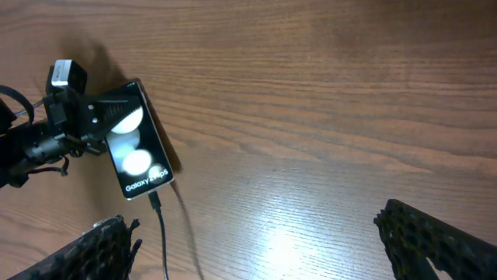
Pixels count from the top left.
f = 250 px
The left-right offset of the phone at pixel (140, 162) with respect to the end effector is 15 centimeters to the left.
The phone at pixel (140, 162) has a depth from the camera of 34 centimeters.
